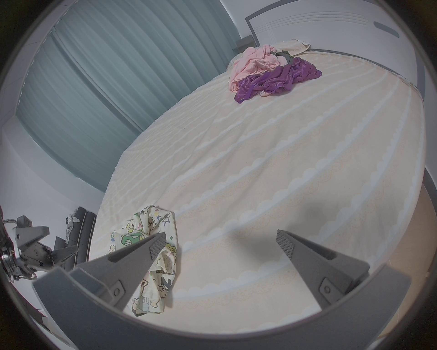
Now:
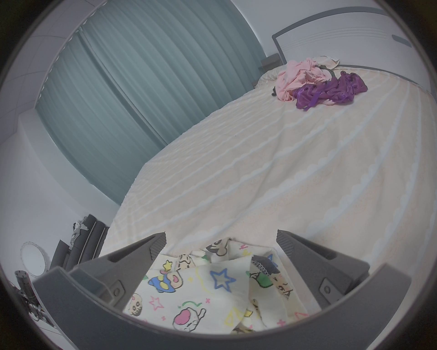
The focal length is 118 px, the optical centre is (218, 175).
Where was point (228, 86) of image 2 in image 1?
[200, 69]
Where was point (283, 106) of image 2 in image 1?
[227, 98]
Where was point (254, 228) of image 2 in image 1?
[167, 200]
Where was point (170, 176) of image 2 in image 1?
[138, 165]
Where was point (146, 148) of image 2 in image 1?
[124, 136]
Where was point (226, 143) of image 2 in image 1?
[175, 136]
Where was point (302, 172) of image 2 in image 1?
[202, 163]
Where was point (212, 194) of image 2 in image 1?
[156, 179]
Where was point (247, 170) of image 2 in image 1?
[177, 161]
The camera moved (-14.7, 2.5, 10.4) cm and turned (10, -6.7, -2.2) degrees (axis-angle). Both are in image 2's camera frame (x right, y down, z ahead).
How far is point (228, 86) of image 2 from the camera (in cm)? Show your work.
Same point in image 1: (200, 69)
Lens distortion: too large to triangulate
Depth ≈ 120.1 cm
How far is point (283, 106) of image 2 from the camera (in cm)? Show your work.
Same point in image 1: (227, 98)
Lens distortion: too large to triangulate
Depth ≈ 38.1 cm
